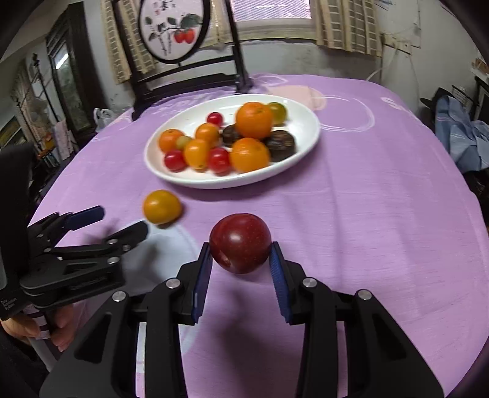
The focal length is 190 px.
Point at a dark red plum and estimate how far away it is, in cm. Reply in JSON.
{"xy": [241, 242], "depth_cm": 10.0}
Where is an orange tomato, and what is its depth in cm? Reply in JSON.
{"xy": [161, 206], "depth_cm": 17.4}
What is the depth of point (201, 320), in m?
0.124
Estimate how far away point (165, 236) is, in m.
0.182
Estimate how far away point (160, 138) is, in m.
0.250
